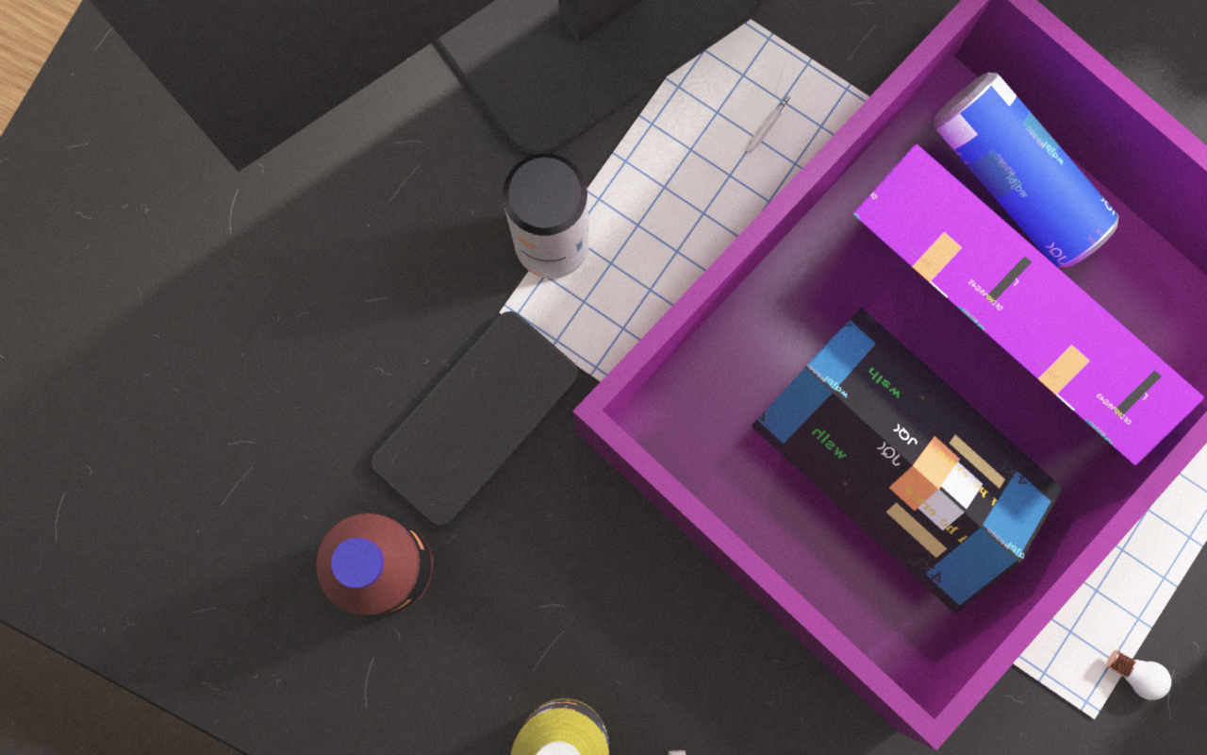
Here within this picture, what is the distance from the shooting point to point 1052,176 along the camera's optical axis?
964 millimetres

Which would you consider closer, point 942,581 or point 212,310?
point 942,581

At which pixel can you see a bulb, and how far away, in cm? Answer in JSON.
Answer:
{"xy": [1141, 675], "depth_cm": 98.3}

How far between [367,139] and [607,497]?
1.022 ft

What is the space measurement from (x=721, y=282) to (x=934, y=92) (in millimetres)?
261

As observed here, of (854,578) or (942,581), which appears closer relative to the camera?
(942,581)

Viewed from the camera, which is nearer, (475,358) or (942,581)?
(942,581)

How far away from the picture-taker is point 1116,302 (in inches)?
41.01

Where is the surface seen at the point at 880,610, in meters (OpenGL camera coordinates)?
(0.190, -0.160, -1.010)

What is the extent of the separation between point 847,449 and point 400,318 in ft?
1.082

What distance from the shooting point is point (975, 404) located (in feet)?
3.383

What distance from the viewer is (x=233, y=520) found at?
102.2 cm

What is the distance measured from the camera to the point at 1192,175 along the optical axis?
0.952 m

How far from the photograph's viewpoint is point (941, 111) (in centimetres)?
99.0

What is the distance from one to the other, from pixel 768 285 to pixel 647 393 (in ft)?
0.379

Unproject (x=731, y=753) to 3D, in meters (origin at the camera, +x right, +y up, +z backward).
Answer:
(0.087, -0.255, -0.999)

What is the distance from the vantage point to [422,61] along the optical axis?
1.070 m

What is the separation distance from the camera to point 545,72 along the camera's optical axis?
1.056m
